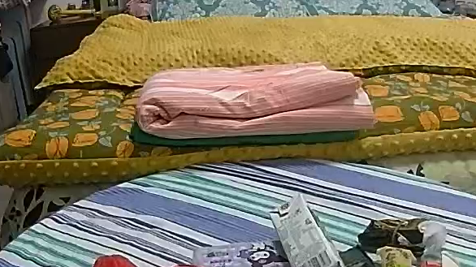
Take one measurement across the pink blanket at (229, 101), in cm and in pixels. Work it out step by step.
Real span ≈ 33.8 cm
Edges: (137, 106), (366, 96)
Apparent span = √((366 − 137)² + (106 − 96)²) = 229 px
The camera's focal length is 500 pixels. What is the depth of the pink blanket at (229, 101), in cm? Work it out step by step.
Depth = focal length × real span / apparent span = 500 × 33.8 / 229 = 73.8 cm
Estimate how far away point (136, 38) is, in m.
1.38
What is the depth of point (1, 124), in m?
2.10
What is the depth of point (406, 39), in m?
1.19
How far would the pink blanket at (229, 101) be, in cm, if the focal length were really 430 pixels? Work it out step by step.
Depth = focal length × real span / apparent span = 430 × 33.8 / 229 = 63.5 cm
